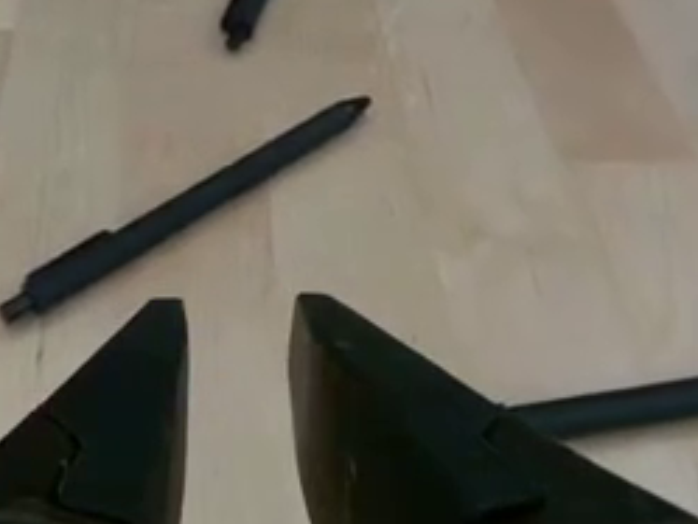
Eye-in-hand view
Point <340, 110> is how far from the camera?
a. 14 cm
b. 30 cm
b. 30 cm
What's the depth to point <85, 60>?
a. 31 cm
b. 7 cm
c. 19 cm
d. 11 cm
a. 31 cm
Find the real distance, not the image one, between point <590, 242> and point <494, 49>.
a. 20 cm
b. 9 cm
b. 9 cm
Does the camera see point <534, 329> at a greater distance than point <494, 49>?
a. Yes
b. No
b. No
distance camera point <222, 360>
a. 58 cm
b. 24 cm
c. 91 cm
d. 37 cm
b. 24 cm
